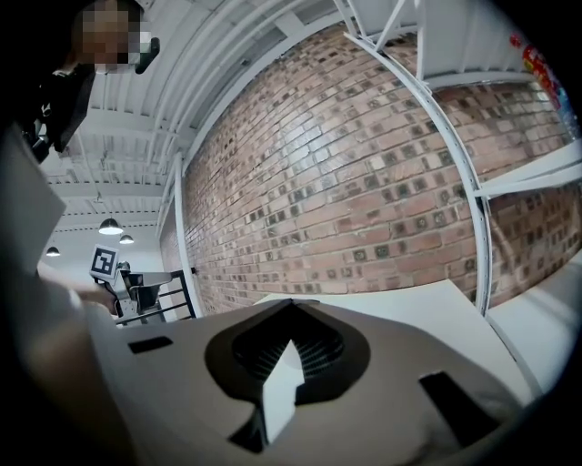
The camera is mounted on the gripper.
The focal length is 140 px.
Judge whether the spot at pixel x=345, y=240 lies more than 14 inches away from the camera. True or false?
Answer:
true
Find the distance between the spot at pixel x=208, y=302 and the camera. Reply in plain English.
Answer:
The range from the camera to the spot at pixel x=208, y=302 is 55.3 inches.
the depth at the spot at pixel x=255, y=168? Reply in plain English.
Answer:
The picture puts the spot at pixel x=255, y=168 at a depth of 30.0 inches.
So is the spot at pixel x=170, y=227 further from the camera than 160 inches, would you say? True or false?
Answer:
false
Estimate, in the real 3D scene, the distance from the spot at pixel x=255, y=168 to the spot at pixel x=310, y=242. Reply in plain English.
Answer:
Straight-line distance, the spot at pixel x=255, y=168 to the spot at pixel x=310, y=242: 21.3 inches.
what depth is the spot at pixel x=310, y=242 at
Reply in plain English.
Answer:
The z-distance from the camera to the spot at pixel x=310, y=242 is 23.3 inches.
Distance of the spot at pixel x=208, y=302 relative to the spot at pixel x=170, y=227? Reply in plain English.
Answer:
The spot at pixel x=170, y=227 and the spot at pixel x=208, y=302 are 80.7 inches apart.
